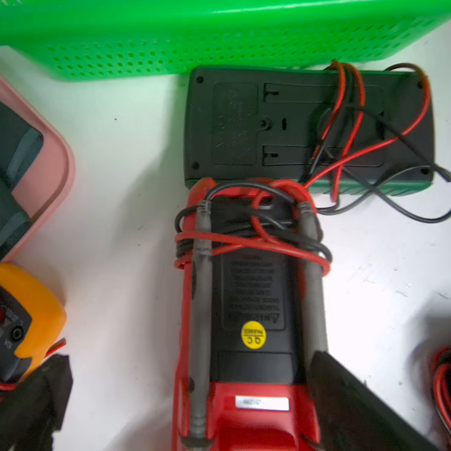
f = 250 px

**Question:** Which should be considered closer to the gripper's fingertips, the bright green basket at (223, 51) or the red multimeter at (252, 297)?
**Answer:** red multimeter

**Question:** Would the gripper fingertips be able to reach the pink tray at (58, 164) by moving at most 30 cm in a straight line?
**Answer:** yes

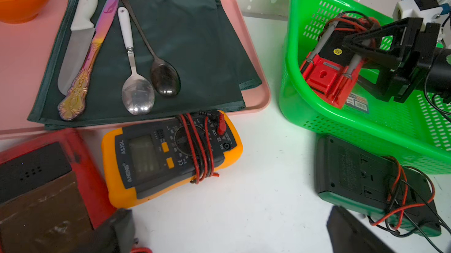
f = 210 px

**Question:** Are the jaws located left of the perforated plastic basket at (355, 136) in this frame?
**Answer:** yes

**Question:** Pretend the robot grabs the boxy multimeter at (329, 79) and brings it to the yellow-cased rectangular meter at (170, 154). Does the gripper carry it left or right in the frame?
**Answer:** left

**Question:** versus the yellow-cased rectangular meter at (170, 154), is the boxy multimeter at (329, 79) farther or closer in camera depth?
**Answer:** farther

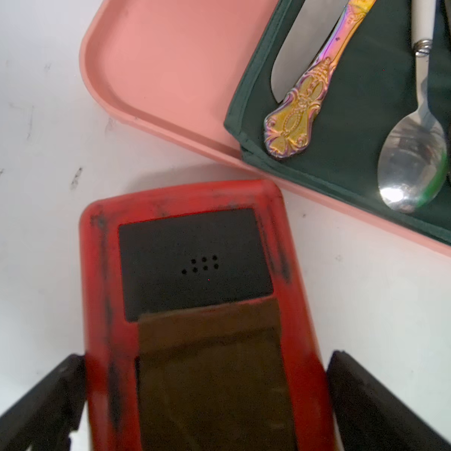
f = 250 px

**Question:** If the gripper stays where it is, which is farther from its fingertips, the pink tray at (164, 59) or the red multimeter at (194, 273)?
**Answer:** pink tray

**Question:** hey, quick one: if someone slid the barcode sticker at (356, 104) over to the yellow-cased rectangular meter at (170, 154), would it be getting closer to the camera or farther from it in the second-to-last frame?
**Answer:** closer

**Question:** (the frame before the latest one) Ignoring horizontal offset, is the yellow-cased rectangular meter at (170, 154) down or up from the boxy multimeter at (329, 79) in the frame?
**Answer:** down

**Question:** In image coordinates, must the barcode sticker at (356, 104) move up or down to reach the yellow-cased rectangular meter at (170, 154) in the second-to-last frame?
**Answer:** down

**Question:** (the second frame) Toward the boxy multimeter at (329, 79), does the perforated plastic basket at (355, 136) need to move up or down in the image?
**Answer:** up

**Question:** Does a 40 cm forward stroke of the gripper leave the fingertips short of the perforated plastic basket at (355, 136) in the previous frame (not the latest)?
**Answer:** no

